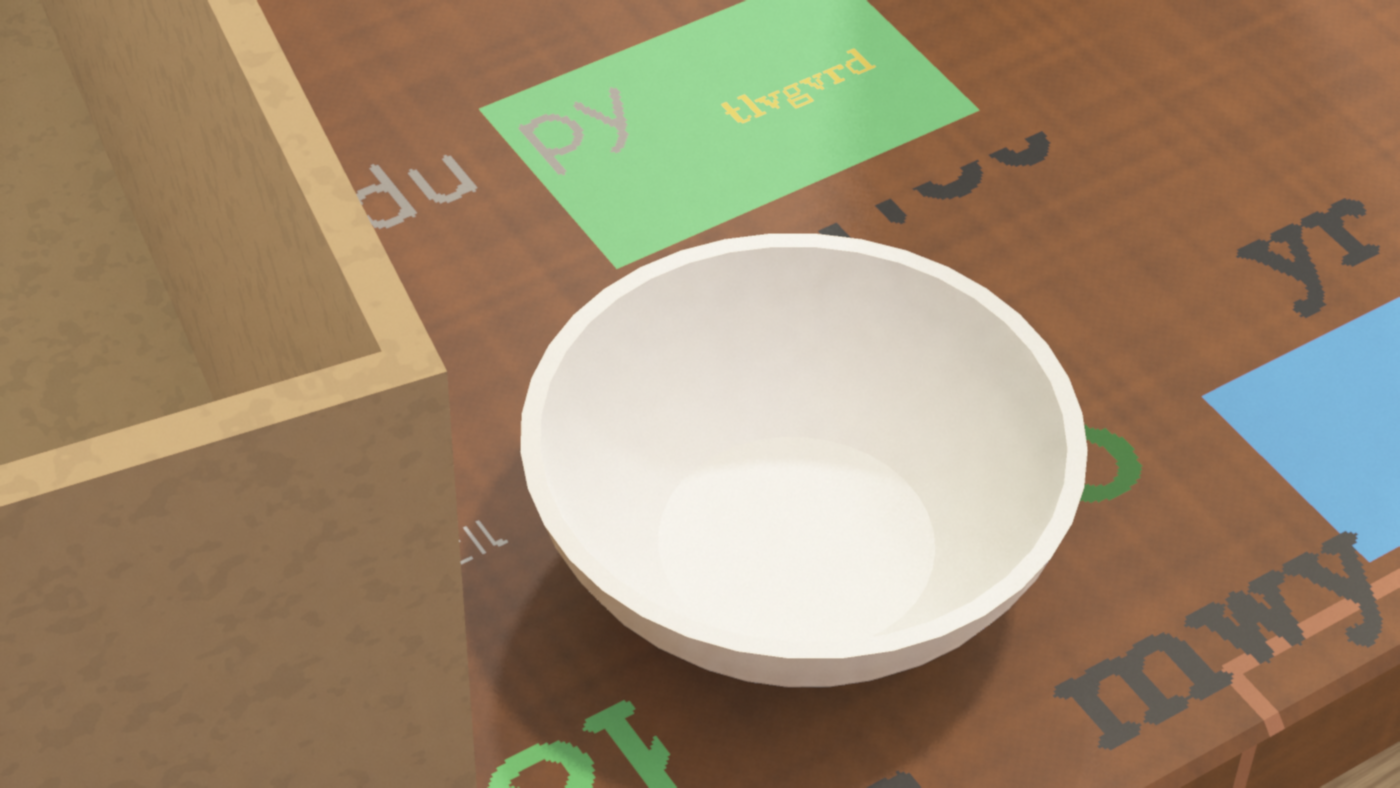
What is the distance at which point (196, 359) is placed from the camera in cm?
48.9

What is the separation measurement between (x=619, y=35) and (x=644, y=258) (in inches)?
2.38

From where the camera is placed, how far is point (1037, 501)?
448 millimetres

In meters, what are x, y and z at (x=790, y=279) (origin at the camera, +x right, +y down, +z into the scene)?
(0.015, -0.019, 0.474)

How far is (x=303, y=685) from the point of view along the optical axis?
0.359 m

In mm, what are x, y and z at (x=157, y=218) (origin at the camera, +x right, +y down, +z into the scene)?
(-91, -29, 482)

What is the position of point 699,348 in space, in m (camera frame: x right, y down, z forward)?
(0.000, -0.007, 0.475)

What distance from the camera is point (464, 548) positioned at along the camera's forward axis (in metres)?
0.466

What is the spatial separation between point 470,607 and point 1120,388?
0.389ft

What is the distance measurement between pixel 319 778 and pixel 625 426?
11.0cm

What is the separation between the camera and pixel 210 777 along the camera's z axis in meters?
0.364

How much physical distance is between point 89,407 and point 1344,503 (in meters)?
0.209

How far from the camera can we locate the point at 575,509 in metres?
0.449

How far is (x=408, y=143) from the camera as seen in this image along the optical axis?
0.530 metres

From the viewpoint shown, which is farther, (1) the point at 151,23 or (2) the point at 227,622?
(1) the point at 151,23

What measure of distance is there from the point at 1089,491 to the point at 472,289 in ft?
0.372

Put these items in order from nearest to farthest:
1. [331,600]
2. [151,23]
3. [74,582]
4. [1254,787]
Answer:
1. [74,582]
2. [331,600]
3. [151,23]
4. [1254,787]

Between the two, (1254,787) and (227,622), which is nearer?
(227,622)

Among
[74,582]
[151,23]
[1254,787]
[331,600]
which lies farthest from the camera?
[1254,787]

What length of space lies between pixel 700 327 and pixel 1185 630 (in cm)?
9.2

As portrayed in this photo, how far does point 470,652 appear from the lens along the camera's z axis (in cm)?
45.2

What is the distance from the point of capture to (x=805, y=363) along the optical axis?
0.478 metres

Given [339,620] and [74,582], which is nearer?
[74,582]
